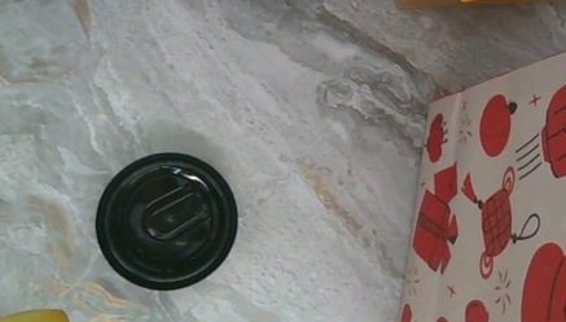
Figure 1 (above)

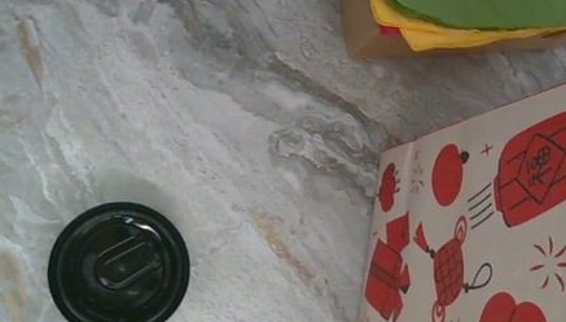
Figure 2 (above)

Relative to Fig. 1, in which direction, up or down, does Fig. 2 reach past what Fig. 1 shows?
Up.
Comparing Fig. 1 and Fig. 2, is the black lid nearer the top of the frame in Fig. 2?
No.
